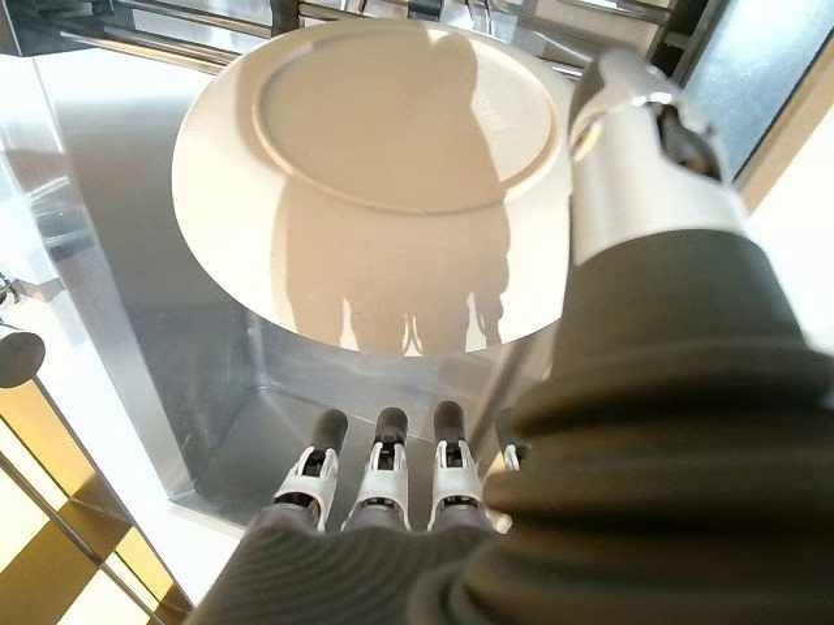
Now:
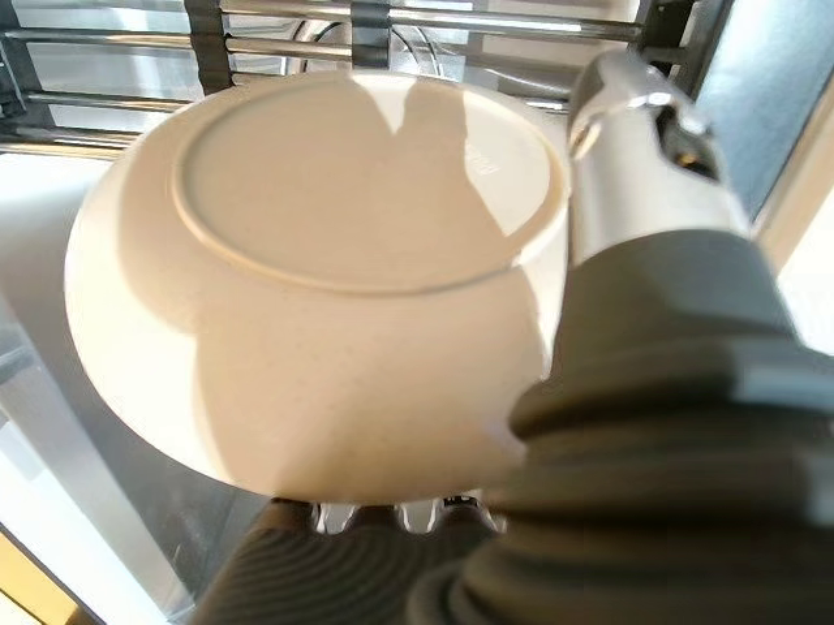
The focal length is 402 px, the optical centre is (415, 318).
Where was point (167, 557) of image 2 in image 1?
[178, 442]
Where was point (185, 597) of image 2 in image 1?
[188, 482]
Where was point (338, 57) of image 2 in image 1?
[395, 2]
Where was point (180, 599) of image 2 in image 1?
[183, 483]
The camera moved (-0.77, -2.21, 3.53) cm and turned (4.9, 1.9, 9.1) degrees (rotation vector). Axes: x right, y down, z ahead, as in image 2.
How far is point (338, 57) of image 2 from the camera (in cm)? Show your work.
Same point in image 1: (395, 2)
Lens distortion: small
Corrected for the turn = (395, 2) rotated by (-4.9, -1.9, -9.1) degrees = (339, 61)
Shift in y = 61 - 57 = 4 px, too small to triangulate
Estimated depth: about 22.1 cm
